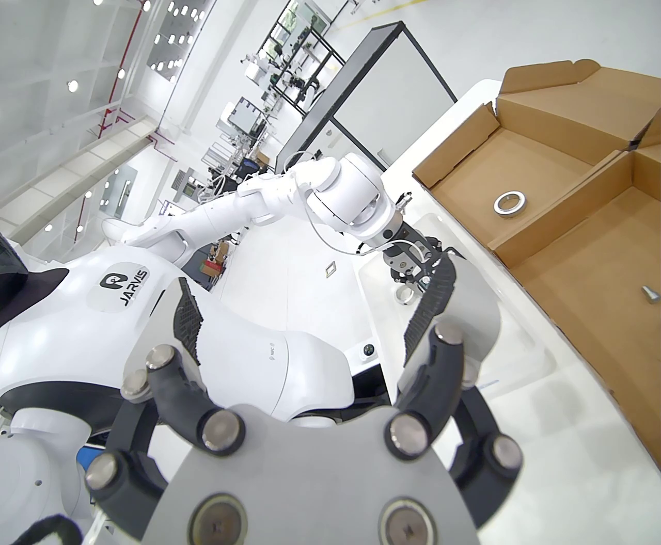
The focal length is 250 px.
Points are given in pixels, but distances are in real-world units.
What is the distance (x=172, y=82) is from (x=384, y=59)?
5.867m

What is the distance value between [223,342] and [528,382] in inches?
18.84

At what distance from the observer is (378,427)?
58 mm

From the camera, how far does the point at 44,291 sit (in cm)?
34.7

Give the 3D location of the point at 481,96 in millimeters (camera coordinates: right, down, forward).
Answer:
(459, -459, 629)

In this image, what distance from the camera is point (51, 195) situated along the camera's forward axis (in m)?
3.763

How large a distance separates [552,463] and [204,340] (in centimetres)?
51.1

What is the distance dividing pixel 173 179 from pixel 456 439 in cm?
678.5

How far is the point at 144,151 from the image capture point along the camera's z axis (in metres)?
5.395

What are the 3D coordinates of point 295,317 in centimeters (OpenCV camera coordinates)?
(-20.1, 53.5, 251.1)

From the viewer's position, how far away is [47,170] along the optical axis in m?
4.071

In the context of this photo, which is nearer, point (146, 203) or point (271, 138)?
point (271, 138)

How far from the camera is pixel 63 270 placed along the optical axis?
37.6cm

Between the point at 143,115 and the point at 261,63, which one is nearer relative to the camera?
the point at 261,63

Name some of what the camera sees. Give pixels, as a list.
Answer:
- metal ring (509,203)

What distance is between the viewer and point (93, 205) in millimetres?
5315

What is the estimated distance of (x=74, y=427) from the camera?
303 millimetres

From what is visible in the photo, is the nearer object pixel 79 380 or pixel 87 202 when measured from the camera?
pixel 79 380
